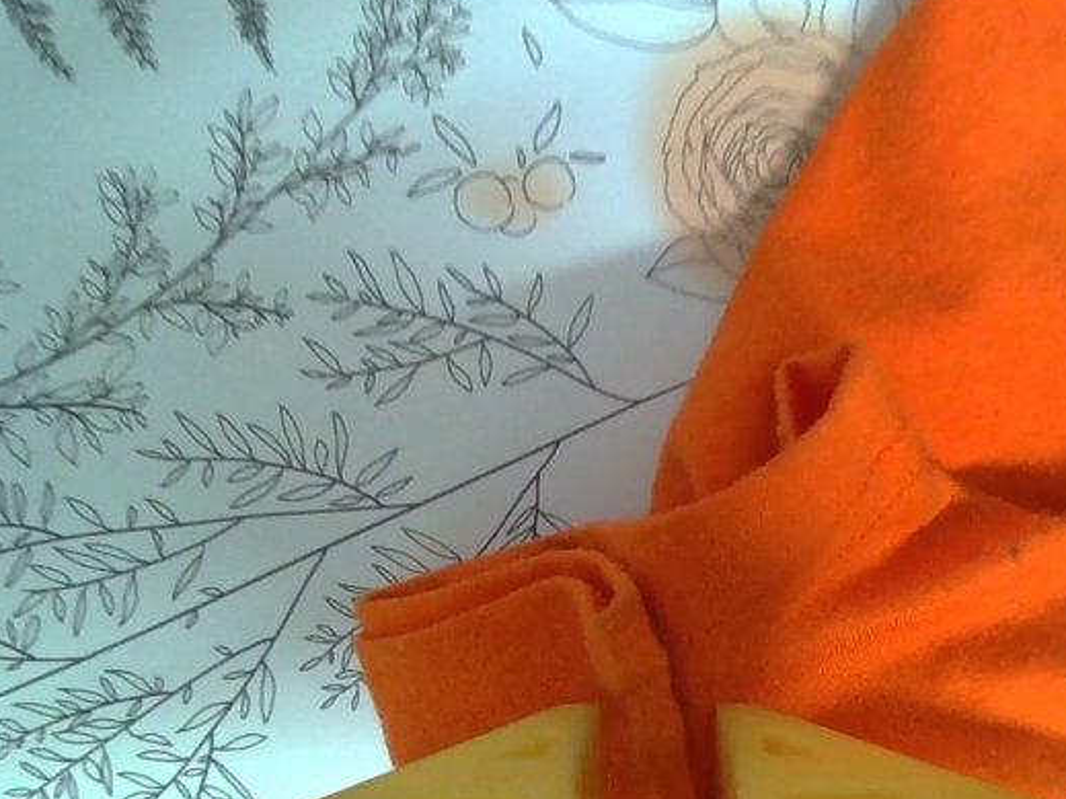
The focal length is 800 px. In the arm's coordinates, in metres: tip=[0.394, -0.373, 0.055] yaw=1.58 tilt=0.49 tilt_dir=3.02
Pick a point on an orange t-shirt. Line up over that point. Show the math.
Orange t-shirt: pixel (966, 467)
Going straight down, the gripper lands at: (657, 733)
Gap right in the picture ≈ 0.050 m
Gap up in the picture ≈ 0.032 m
Picture right, in the arm's axes = (cos(yaw), sin(yaw)) = (cos(1.58), sin(1.58)) = (-0.009, 1.000)
Picture up, in the arm's axes = (-sin(yaw), cos(yaw)) = (-1.000, -0.009)
Move = gap right · picture right + gap up · picture up = 0.050 · (-0.009, 1.000) + 0.032 · (-1.000, -0.009) = (-0.032, 0.050) m
Goal = tip + move = (0.394, -0.373) + (-0.032, 0.050) = (0.362, -0.323) m
Distance to move = √((-0.032)² + 0.050²) = 0.059 m
Lined up already (within 0.02 m)? 0.059 ≥ 0.02, so no
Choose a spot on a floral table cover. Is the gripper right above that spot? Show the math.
Floral table cover: pixel (226, 261)
Going straight down, the gripper lands at: (657, 733)
Gap right in the picture ≈ -0.063 m
Gap up in the picture ≈ 0.066 m
Picture right, in the arm's axes = (cos(yaw), sin(yaw)) = (cos(1.58), sin(1.58)) = (-0.009, 1.000)
Picture up, in the arm's axes = (-sin(yaw), cos(yaw)) = (-1.000, -0.009)
Move = gap right · picture right + gap up · picture up = -0.063 · (-0.009, 1.000) + 0.066 · (-1.000, -0.009) = (-0.065, -0.064) m
Goal = tip + move = (0.394, -0.373) + (-0.065, -0.064) = (0.329, -0.437) m
Distance to move = √((-0.065)² + (-0.064)²) = 0.091 m
Lined up (within 0.02 m)? 0.091 ≥ 0.02, so no
